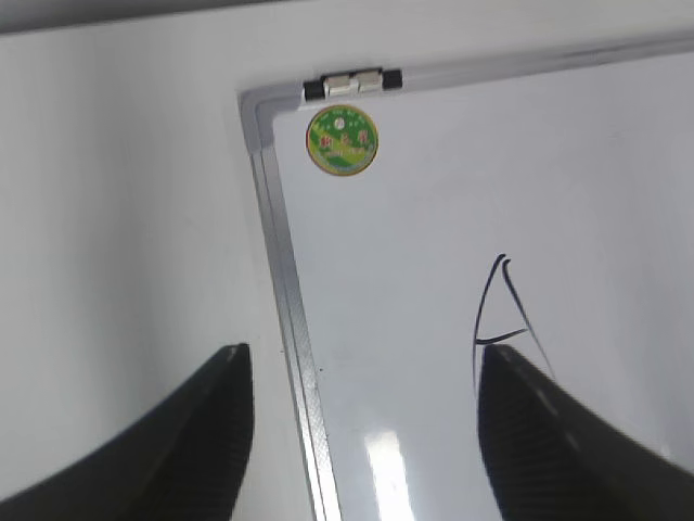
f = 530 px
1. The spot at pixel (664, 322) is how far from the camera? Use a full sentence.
Relative to the camera, the spot at pixel (664, 322) sits at a depth of 42cm.
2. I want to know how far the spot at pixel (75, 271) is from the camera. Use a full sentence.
Seen from the camera, the spot at pixel (75, 271) lies at a depth of 37cm.
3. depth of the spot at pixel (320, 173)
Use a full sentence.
The spot at pixel (320, 173) appears at a camera distance of 40cm.
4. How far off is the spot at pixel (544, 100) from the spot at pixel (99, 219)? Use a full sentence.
The spot at pixel (99, 219) and the spot at pixel (544, 100) sit about 35cm from each other.
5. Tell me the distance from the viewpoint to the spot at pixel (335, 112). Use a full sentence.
Along the camera's viewing axis, the spot at pixel (335, 112) is 40cm out.
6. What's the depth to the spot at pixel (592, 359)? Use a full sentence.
Relative to the camera, the spot at pixel (592, 359) sits at a depth of 41cm.
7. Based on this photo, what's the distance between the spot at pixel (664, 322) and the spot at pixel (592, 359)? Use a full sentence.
The estimated distance from the spot at pixel (592, 359) to the spot at pixel (664, 322) is 7cm.
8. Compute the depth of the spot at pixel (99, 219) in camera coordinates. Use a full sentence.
The camera's distance to the spot at pixel (99, 219) comes out to 38cm.
